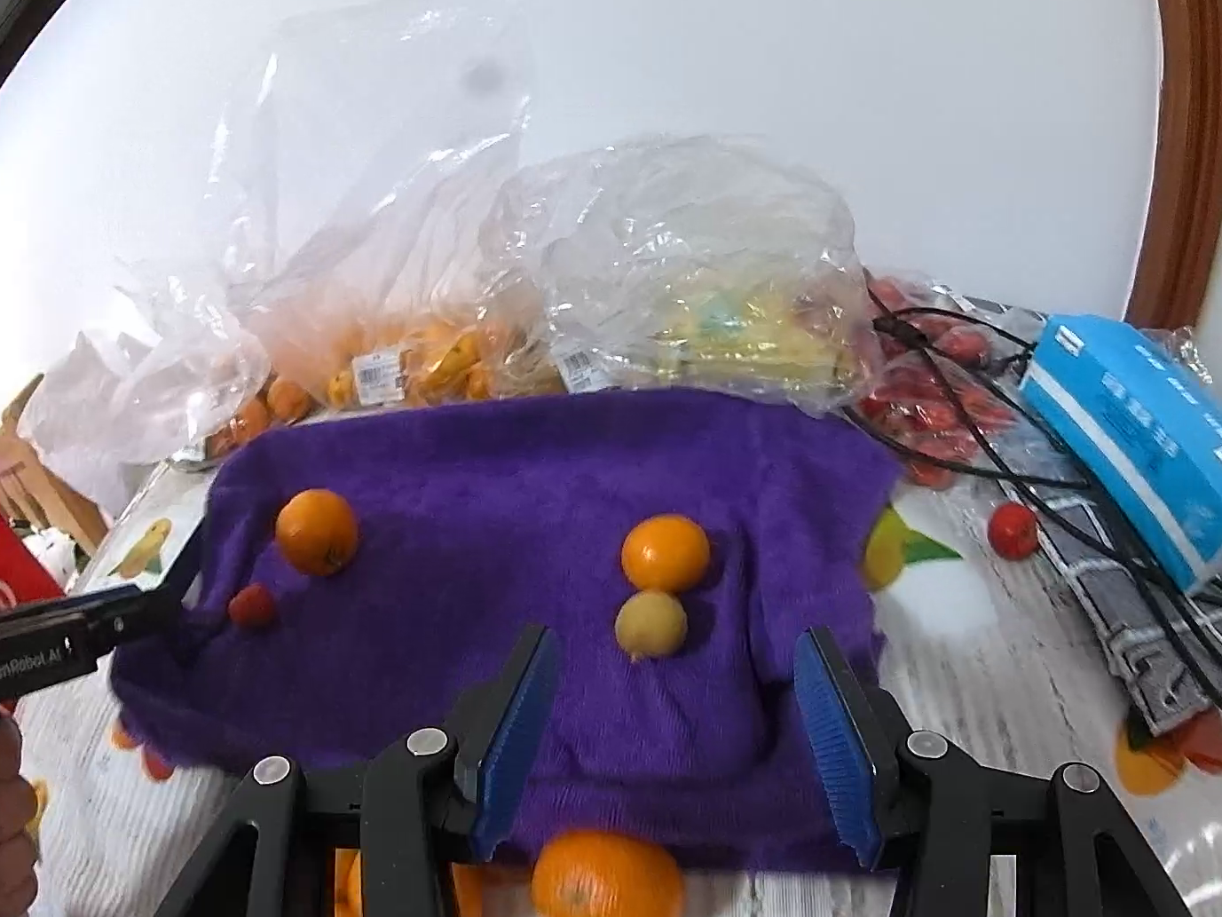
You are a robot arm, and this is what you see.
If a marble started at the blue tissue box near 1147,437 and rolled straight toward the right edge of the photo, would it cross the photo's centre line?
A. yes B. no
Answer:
B. no
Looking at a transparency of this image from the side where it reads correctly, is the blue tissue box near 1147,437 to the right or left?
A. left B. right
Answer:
B. right
